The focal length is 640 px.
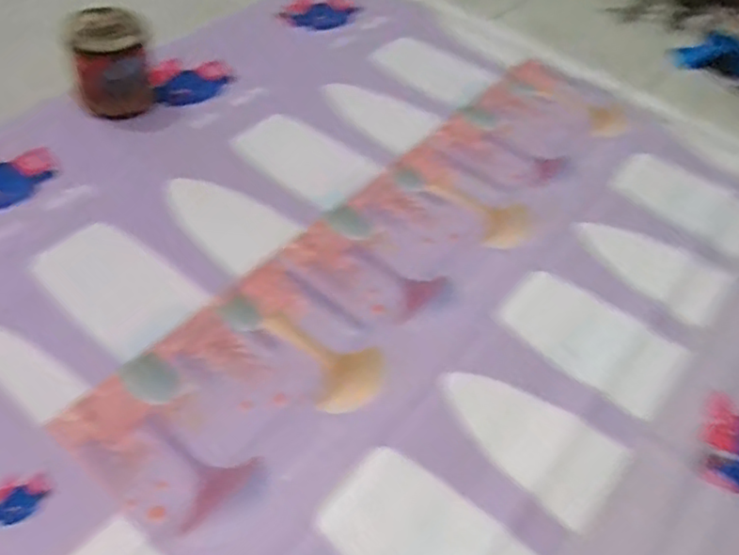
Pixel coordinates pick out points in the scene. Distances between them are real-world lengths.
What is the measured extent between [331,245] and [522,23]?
37.92 inches

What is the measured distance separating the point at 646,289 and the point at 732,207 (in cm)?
30.8

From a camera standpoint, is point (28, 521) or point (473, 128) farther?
point (473, 128)

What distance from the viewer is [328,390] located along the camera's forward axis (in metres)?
0.896

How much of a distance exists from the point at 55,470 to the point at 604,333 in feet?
2.611

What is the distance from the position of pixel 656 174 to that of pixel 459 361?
62.1 cm

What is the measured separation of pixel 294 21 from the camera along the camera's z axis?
4.974 feet

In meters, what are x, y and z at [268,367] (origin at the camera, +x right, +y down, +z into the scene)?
(-0.146, 0.128, 0.905)

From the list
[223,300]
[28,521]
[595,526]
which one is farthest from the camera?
[223,300]

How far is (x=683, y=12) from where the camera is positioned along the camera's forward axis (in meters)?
1.793

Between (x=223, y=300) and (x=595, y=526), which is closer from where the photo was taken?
(x=595, y=526)

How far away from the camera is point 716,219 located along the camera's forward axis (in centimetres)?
124.7

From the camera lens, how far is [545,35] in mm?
1678

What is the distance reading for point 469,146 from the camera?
1.291 meters

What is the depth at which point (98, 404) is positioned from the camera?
2.635ft

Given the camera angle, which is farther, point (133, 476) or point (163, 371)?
point (163, 371)

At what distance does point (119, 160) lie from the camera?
1114mm

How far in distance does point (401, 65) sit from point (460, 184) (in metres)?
0.483

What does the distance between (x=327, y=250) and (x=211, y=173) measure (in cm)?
32.9

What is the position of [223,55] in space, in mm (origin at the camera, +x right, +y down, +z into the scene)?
(-322, -484, 1391)

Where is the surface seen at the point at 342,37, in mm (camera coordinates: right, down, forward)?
(-70, -570, 1550)

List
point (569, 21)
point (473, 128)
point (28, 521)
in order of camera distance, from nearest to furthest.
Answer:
1. point (28, 521)
2. point (473, 128)
3. point (569, 21)

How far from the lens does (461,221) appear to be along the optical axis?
3.807 feet
